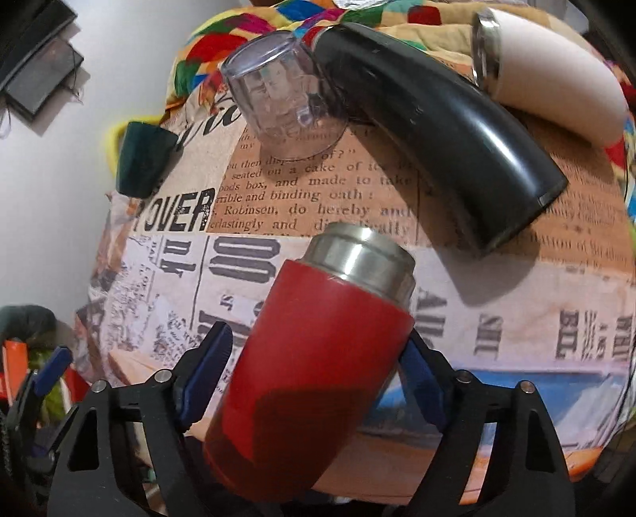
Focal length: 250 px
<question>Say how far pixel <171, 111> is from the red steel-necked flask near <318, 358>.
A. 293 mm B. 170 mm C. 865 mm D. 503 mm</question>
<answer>C.</answer>
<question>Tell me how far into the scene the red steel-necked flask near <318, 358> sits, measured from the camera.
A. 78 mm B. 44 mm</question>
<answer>A.</answer>
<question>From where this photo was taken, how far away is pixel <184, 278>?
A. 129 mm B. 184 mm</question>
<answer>B.</answer>
